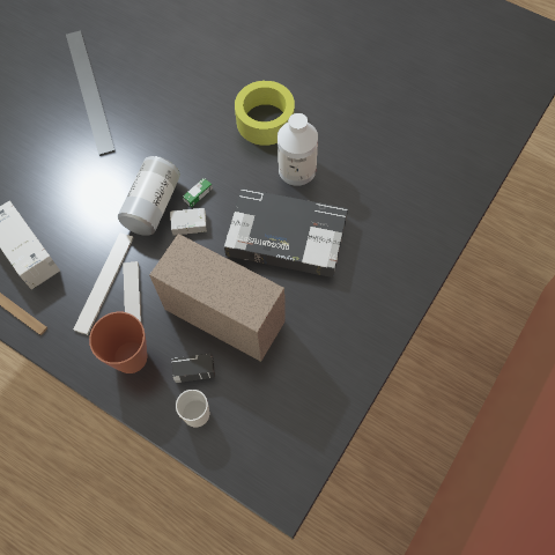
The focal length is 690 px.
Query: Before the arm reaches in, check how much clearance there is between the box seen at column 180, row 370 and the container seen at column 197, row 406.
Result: 30 millimetres.
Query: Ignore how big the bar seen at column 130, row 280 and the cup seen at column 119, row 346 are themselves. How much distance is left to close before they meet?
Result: 21 millimetres.
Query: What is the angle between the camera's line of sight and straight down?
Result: 24°.
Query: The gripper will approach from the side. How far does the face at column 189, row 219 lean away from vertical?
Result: 90°.
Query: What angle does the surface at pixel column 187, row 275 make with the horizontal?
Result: 0°.
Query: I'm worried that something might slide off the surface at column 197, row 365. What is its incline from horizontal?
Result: 0°.
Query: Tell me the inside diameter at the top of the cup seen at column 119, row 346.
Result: 75 millimetres.
